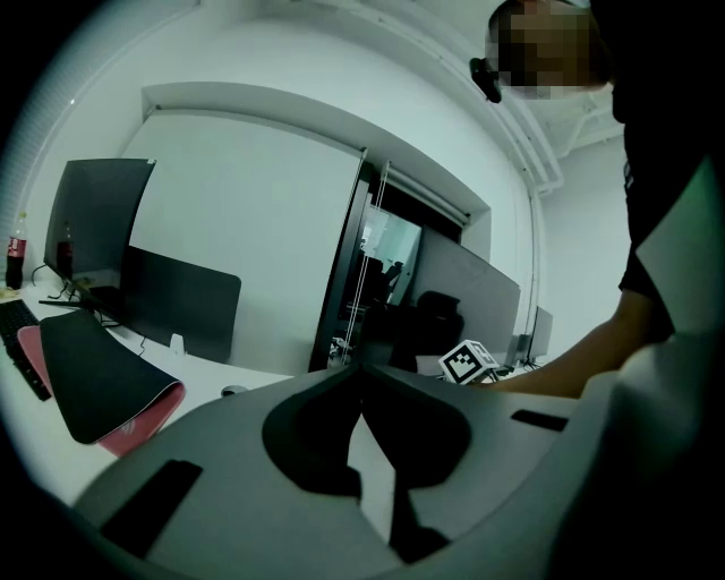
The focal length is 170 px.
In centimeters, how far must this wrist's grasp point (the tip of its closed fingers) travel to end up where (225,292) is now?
43.6

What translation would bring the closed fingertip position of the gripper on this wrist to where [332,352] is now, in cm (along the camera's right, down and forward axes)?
(-14.7, 28.6, 69.2)

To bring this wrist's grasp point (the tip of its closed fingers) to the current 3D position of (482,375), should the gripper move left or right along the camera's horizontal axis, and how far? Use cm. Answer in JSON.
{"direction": "right", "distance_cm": 19.6}

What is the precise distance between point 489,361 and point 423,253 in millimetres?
250

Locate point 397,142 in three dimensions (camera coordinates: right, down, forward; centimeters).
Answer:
(17.2, -67.2, 65.8)

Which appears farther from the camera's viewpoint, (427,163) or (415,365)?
(427,163)

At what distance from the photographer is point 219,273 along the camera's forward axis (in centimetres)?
36.0

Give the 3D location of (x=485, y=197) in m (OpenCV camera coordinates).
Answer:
(0.815, -0.567, 0.897)

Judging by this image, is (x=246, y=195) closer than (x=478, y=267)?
No

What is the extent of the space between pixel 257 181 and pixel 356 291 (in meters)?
0.655

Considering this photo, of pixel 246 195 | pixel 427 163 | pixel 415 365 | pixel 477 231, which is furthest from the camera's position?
pixel 477 231

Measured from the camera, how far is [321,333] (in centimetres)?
75.2

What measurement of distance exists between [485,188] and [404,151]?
65.9 centimetres

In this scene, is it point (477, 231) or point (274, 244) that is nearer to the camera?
point (274, 244)

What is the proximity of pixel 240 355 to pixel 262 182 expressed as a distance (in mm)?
687

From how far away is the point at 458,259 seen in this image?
0.402 metres

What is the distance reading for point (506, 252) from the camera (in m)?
1.006

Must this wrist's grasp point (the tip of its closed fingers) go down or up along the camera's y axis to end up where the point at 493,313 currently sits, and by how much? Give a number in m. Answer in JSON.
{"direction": "down", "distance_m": 0.045}

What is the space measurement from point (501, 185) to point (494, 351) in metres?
1.358

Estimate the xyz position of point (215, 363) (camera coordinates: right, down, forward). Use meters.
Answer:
(-0.398, 0.217, 0.360)

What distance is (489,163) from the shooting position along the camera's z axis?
0.994 metres

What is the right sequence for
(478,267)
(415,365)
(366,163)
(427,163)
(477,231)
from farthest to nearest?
1. (477,231)
2. (366,163)
3. (427,163)
4. (478,267)
5. (415,365)

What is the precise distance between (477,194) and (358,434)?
4.152ft

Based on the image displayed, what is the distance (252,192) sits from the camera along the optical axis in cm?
55.5

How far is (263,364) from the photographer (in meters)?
0.590

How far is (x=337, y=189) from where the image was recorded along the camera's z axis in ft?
2.260

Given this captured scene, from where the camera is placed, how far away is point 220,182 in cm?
50.1
